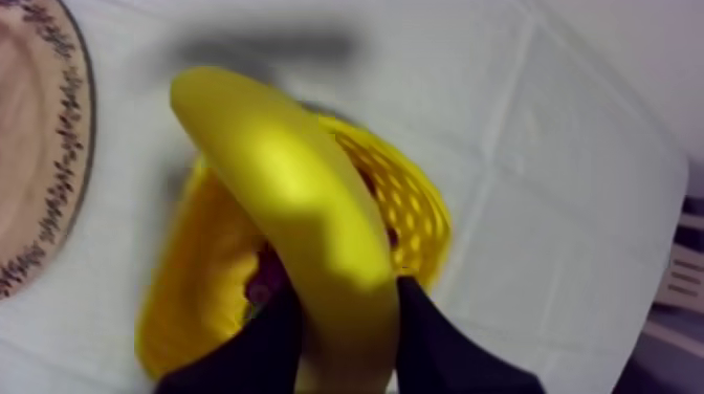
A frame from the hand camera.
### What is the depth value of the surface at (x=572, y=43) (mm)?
I'd say 426 mm.

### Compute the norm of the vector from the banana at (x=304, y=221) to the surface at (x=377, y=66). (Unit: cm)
Around 28.5 cm.

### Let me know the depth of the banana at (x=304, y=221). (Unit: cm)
9.7 cm.

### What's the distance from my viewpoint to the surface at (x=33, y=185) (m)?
Approximately 0.260 m.

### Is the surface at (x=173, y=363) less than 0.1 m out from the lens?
nope

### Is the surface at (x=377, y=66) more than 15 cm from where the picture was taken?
yep

